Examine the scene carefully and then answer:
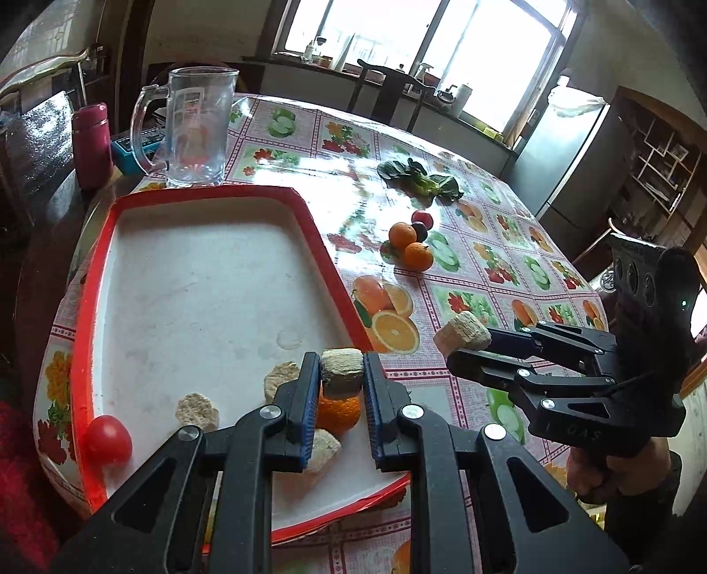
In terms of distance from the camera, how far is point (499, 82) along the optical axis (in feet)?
3.989

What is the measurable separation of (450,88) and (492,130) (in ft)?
1.389

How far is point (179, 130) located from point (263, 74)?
1463mm

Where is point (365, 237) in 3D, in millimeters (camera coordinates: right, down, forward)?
(31, -63, 322)

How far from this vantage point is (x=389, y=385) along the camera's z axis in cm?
9.7

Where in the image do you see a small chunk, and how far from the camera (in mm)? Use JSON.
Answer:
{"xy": [341, 370], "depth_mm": 111}

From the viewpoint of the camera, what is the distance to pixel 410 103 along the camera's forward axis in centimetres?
127.6

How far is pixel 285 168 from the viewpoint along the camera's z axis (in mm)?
373

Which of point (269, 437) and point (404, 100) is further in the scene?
point (404, 100)

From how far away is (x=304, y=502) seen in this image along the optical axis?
0.429 ft

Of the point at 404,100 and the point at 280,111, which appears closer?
the point at 280,111

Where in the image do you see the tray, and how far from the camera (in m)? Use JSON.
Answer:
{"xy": [110, 247], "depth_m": 0.185}

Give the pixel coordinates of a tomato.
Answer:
(107, 439)

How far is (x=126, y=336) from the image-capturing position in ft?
0.514

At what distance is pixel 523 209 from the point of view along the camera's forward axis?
601mm

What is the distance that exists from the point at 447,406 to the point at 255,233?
246 millimetres

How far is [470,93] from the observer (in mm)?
1273

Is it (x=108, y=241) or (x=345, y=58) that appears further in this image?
(x=345, y=58)

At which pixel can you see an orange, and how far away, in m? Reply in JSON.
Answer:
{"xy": [338, 411], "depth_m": 0.148}

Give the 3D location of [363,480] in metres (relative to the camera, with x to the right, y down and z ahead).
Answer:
(0.016, 0.128, 0.150)

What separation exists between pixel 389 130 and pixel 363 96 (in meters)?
1.035
